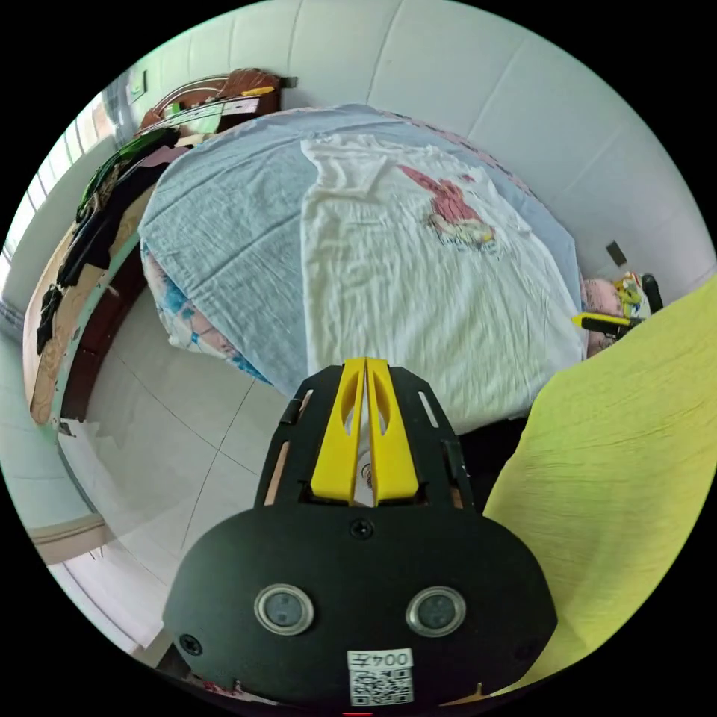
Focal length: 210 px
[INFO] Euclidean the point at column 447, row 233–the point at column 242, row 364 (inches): 17.7
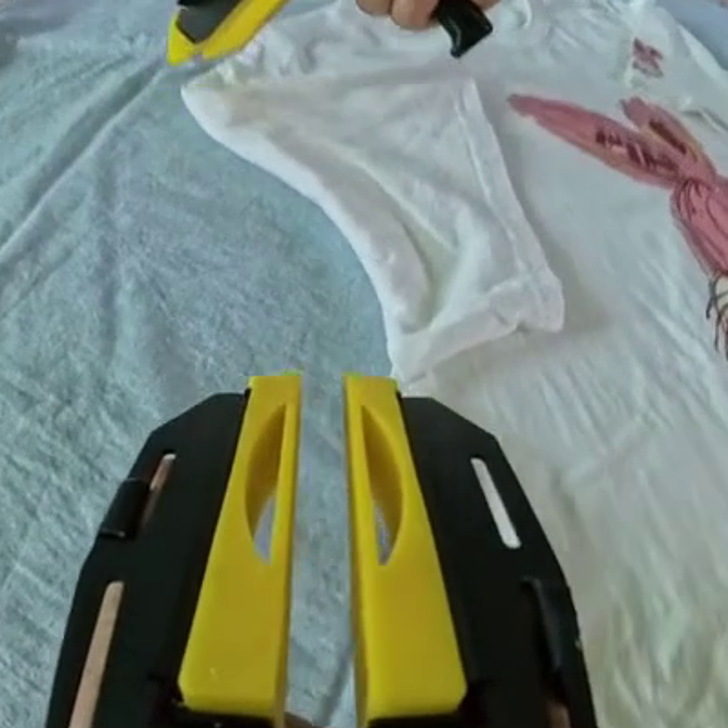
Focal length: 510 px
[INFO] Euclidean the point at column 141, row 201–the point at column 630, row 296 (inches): 14.2
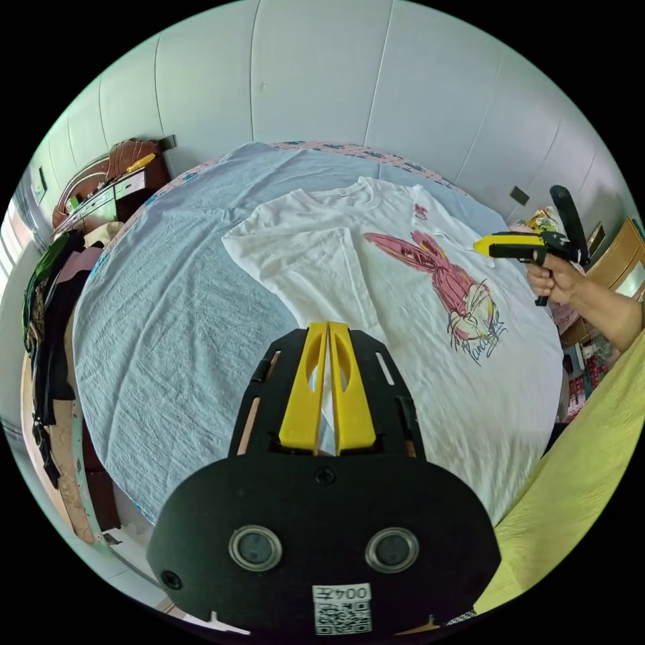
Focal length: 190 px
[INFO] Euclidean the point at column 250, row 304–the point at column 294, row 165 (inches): 24.6
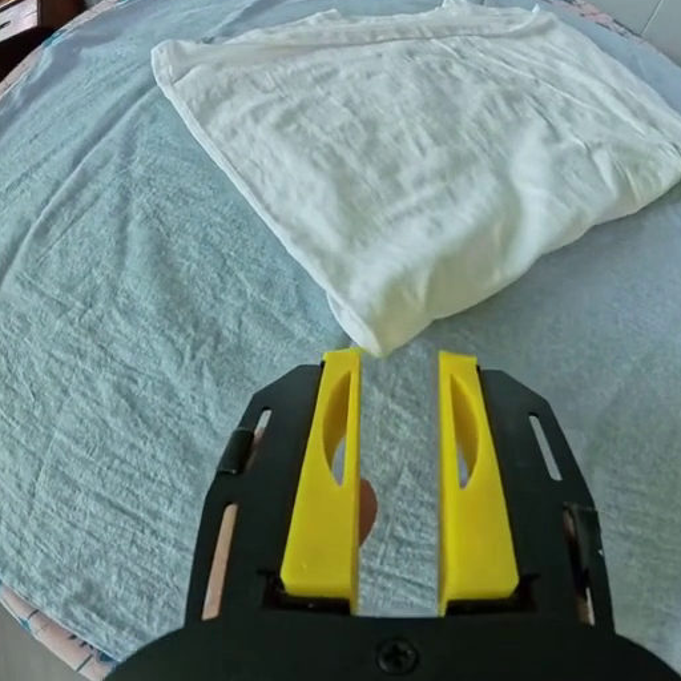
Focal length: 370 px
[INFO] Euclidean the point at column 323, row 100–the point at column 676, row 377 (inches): 17.3
